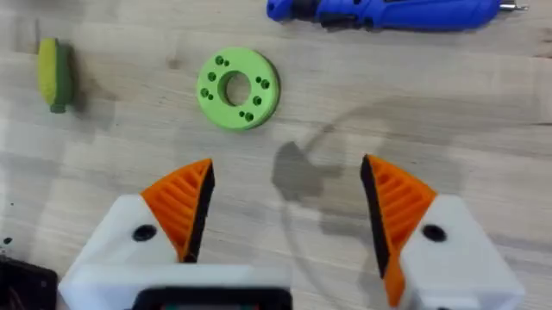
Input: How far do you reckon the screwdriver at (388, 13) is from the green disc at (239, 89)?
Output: Straight-line distance, the screwdriver to the green disc: 0.168 m.
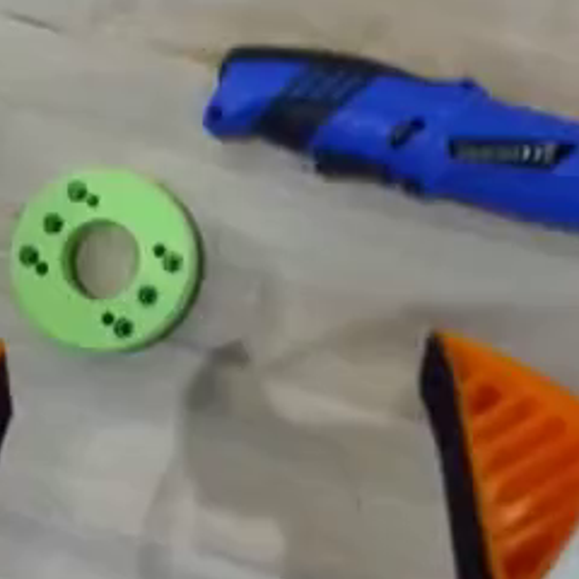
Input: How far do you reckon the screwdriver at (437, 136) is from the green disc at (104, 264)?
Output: Straight-line distance, the screwdriver to the green disc: 0.165 m.
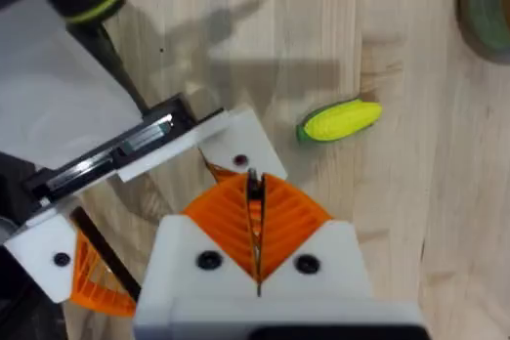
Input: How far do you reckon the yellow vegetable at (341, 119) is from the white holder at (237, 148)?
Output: Straight-line distance, the yellow vegetable to the white holder: 0.180 m.
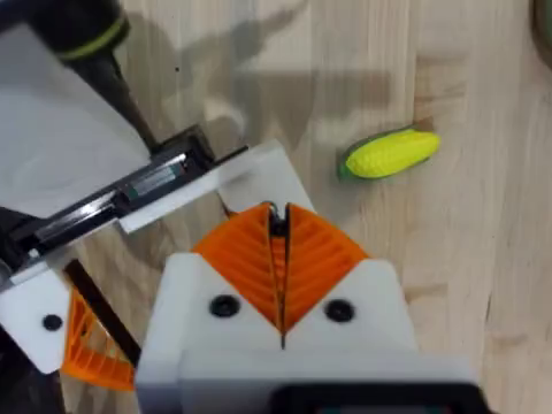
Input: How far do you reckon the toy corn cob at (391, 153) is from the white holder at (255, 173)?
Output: Straight-line distance, the toy corn cob to the white holder: 0.187 m.
